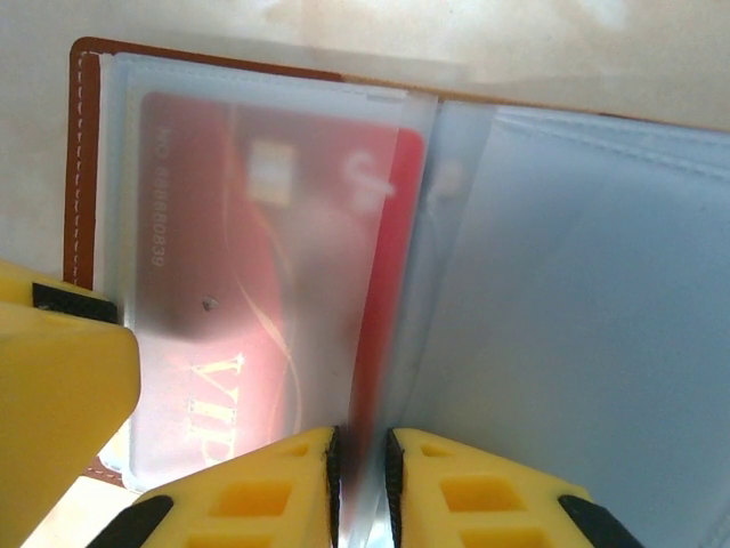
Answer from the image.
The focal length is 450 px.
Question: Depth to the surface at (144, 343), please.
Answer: Roughly 9.5cm

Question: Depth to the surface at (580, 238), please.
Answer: Roughly 7.6cm

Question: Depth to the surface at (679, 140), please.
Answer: Roughly 7.2cm

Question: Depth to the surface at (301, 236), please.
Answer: Roughly 8.4cm

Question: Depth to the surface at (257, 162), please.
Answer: Roughly 8.3cm

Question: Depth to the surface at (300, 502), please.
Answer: Roughly 6.2cm

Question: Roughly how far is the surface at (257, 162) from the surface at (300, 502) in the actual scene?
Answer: Roughly 5.8cm

